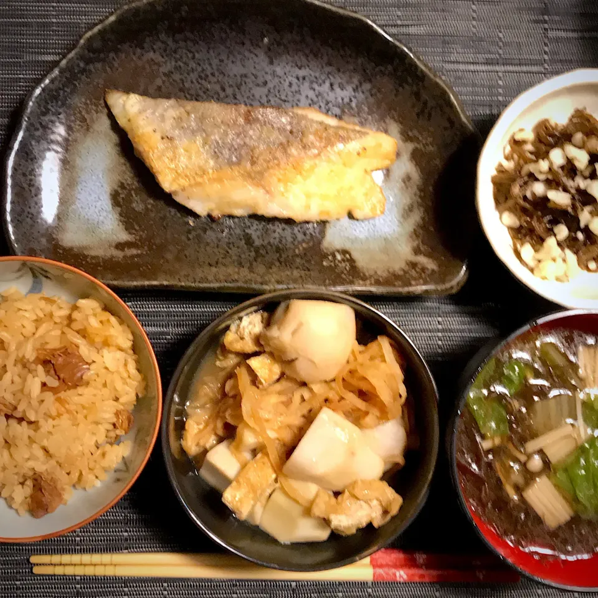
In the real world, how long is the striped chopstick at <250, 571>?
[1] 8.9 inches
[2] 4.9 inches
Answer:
1
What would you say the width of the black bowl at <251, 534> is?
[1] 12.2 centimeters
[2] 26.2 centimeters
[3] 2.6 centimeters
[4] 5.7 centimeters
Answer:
1
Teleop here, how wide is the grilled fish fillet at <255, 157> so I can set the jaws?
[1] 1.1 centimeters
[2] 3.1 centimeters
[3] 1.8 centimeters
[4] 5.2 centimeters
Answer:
4
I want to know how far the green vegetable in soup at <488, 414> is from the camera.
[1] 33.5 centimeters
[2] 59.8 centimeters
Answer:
1
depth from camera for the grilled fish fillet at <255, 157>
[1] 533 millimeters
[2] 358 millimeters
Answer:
2
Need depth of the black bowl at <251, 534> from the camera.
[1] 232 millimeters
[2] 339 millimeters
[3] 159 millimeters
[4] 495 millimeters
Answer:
2
